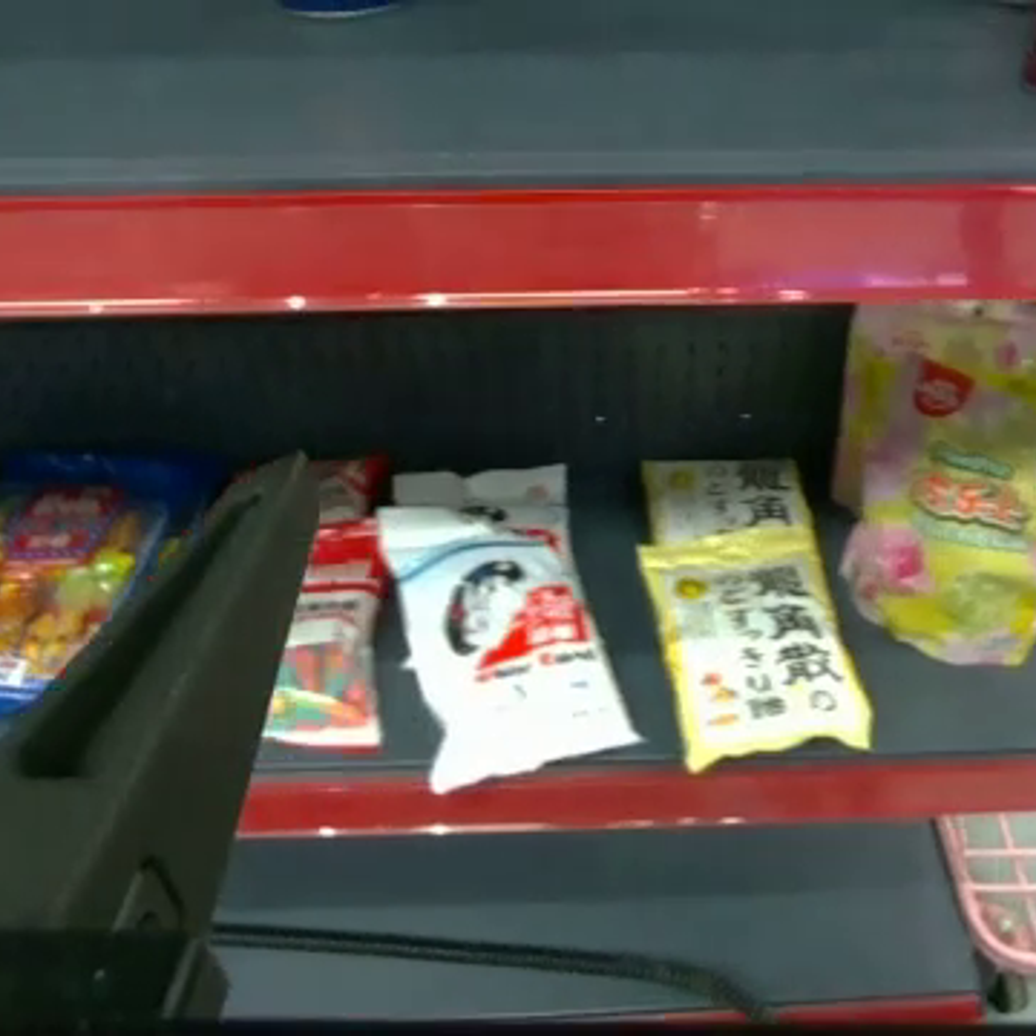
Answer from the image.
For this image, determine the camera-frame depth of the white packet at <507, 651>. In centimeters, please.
61.2 cm
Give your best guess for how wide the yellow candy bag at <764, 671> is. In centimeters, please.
11.9 cm
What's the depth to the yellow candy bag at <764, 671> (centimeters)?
62.3 cm
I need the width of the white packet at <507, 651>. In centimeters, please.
12.1 cm
